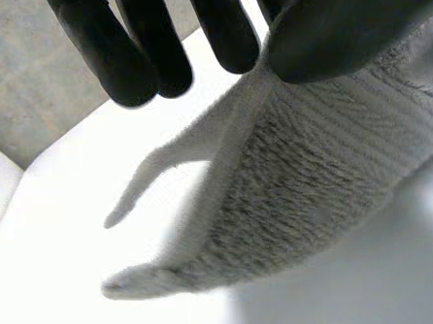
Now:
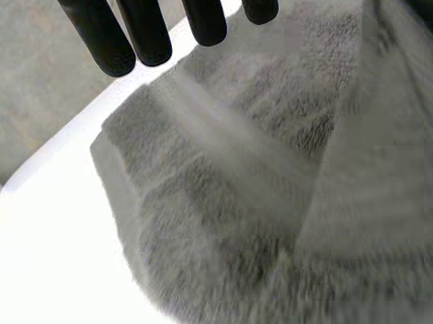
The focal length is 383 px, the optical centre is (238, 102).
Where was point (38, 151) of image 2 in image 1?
[60, 140]
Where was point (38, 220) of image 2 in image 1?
[60, 215]
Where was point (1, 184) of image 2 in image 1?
[23, 169]
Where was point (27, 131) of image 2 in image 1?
[51, 119]
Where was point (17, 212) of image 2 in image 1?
[39, 203]
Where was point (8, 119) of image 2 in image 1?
[33, 107]
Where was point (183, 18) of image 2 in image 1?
hidden
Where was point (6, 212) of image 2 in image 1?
[28, 201]
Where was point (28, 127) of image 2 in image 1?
[52, 115]
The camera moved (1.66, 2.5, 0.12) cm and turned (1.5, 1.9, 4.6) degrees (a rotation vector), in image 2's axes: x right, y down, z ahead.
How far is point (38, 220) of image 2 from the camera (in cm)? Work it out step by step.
Match in image 1: (60, 215)
Lens distortion: small
Corrected for the turn = (60, 215) rotated by (-1.5, -1.9, -4.6) degrees = (53, 243)
Shift in y = 243 - 220 = 23 px
Pixels from centre = 243 - 102 = 141 px
Depth = (focal length * move down - pixels from centre * move ahead) / shift = (383 * 2.5 - 141 * 0.12) / 23 = (957.5 - 16.92) / 23 = 940.58 / 23 = 40.9 cm
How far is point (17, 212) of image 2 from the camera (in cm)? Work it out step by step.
Match in image 1: (39, 203)
Lens distortion: small
Corrected for the turn = (39, 203) rotated by (-1.5, -1.9, -4.6) degrees = (30, 232)
Shift in y = 232 - 212 = 20 px
Pixels from centre = 232 - 102 = 130 px
Depth = (focal length * move down - pixels from centre * move ahead) / shift = (383 * 2.5 - 130 * 0.12) / 20 = (957.5 - 15.6) / 20 = 941.9 / 20 = 47.1 cm
